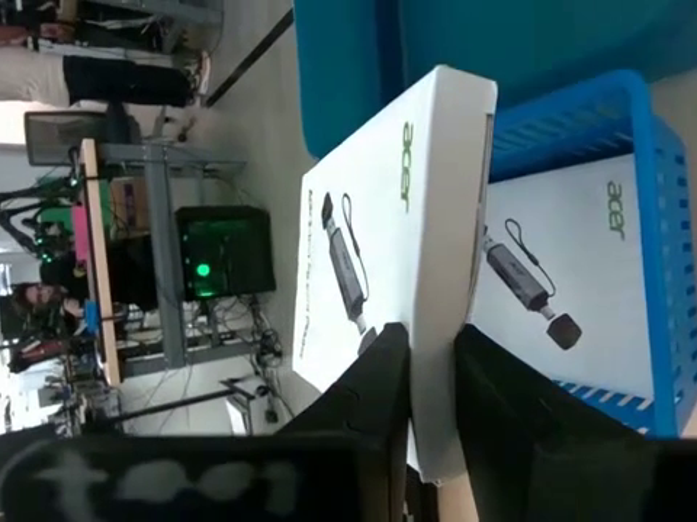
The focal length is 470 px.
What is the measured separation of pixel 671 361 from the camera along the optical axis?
117mm

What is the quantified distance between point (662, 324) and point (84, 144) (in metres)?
2.682

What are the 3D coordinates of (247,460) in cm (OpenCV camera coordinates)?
(-0.7, 1.5, 3.6)

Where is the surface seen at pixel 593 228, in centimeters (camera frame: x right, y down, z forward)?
(8.6, -1.2, 15.8)

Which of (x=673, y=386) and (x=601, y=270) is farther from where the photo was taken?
(x=601, y=270)

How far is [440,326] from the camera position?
0.320ft

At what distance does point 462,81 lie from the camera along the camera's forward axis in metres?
0.094

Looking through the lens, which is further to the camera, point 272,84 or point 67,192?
point 67,192

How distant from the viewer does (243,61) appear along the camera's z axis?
2725 millimetres

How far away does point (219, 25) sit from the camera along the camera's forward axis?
299.7 cm

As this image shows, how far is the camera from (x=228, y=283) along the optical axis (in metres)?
2.499

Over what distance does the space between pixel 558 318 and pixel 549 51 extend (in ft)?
0.373

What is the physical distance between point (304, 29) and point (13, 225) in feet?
10.539

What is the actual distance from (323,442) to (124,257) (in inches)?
111.94

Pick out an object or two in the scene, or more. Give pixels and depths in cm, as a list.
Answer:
- white printed packet (375, 218): 12.4 cm
- small blue tray (665, 218): 12.0 cm

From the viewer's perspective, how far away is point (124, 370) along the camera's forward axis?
2.477 m

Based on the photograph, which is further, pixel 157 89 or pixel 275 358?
pixel 157 89

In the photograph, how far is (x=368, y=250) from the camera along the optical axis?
129 mm
